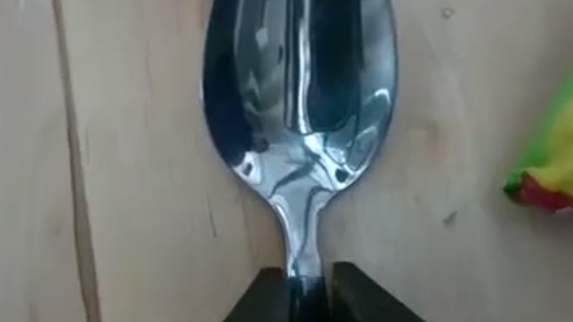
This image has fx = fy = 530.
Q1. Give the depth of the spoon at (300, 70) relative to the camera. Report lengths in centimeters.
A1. In camera coordinates, the spoon at (300, 70) has a depth of 9.9 centimeters.

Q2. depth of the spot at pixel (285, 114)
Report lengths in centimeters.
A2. The distance from the camera to the spot at pixel (285, 114) is 9.9 centimeters.

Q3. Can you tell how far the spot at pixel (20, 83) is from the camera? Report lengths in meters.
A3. The z-distance from the camera to the spot at pixel (20, 83) is 0.101 meters.

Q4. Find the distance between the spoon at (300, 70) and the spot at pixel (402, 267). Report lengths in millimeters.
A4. The actual distance between the spoon at (300, 70) and the spot at pixel (402, 267) is close to 41 millimeters.

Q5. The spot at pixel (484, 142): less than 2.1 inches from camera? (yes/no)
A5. no

